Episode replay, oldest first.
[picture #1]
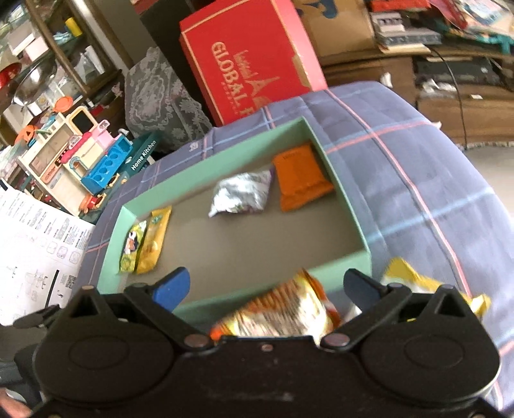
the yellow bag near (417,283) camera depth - 17.2 cm
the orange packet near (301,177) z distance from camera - 30.6 cm
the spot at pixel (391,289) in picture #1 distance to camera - 8.1 cm
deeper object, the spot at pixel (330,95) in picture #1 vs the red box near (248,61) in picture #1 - The red box near (248,61) in picture #1
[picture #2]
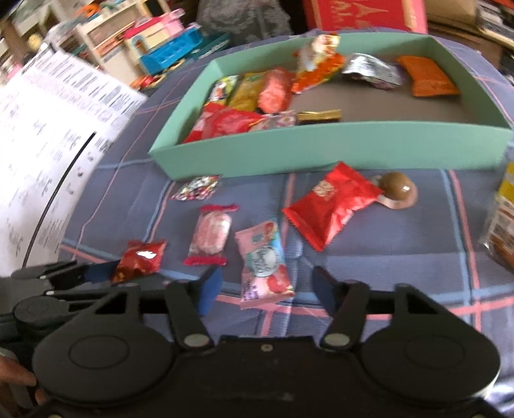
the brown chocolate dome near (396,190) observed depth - 18.1 cm
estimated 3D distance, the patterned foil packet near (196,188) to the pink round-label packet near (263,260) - 11.5 cm
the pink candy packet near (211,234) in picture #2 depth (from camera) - 21.3 cm
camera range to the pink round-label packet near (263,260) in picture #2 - 18.4 cm
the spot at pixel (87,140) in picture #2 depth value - 45.0 cm
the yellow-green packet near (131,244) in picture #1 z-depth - 37.2 cm
